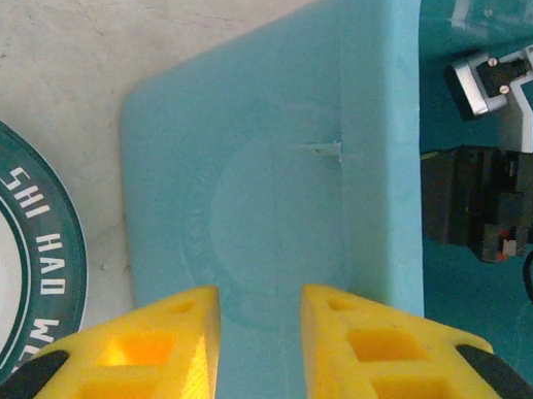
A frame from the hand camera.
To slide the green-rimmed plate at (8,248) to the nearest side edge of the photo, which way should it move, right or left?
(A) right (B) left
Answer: (B)
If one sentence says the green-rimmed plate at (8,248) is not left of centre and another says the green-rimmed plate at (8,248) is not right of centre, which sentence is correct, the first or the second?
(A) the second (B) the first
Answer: (A)
